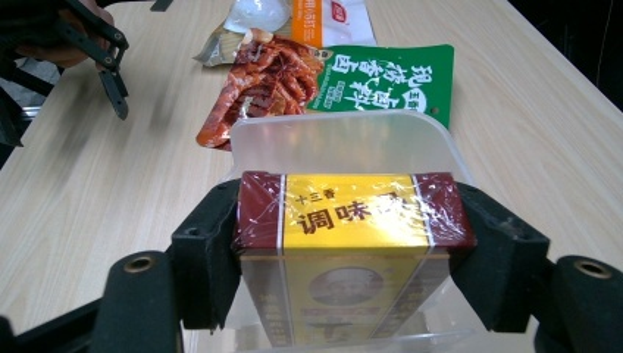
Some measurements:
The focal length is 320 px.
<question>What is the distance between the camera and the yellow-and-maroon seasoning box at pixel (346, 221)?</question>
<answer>about 7.6cm</answer>
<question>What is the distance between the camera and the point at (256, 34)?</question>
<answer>about 36.4cm</answer>
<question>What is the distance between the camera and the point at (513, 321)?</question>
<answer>about 7.1cm</answer>
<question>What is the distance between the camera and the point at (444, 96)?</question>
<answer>about 30.5cm</answer>
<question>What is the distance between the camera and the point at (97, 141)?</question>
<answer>about 30.7cm</answer>
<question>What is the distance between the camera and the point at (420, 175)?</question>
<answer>about 8.7cm</answer>
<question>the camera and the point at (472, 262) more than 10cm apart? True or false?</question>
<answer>false</answer>
